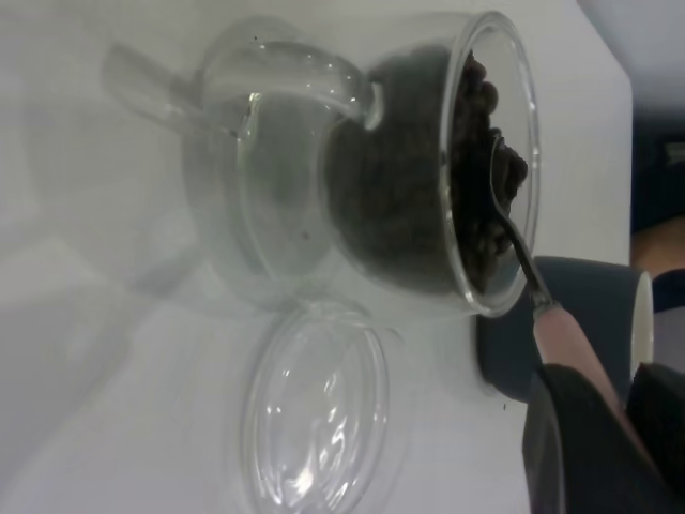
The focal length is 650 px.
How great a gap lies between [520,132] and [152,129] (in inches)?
5.32

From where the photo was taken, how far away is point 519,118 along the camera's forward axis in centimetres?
24.6

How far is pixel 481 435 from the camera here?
418 millimetres

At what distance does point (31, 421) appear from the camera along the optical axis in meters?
0.159

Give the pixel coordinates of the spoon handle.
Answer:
(562, 332)

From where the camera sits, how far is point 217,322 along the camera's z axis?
213mm

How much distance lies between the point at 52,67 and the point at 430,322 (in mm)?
236

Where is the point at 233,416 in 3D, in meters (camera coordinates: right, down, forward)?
(-0.039, 0.051, 0.220)

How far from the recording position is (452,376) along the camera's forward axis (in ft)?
1.235

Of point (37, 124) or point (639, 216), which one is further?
point (639, 216)

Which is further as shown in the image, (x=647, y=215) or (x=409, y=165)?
(x=647, y=215)

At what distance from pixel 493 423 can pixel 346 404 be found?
194 millimetres

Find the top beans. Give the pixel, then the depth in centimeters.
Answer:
[471,203], 21.0 centimeters

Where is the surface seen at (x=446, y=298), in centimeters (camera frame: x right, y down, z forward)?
(2.9, 1.0, 19.6)

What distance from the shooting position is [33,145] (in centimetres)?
15.9

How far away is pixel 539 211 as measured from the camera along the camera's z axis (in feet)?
1.728

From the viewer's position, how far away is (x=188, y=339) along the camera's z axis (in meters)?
0.202

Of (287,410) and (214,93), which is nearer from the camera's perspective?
(214,93)

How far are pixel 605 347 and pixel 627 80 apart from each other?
2.020ft
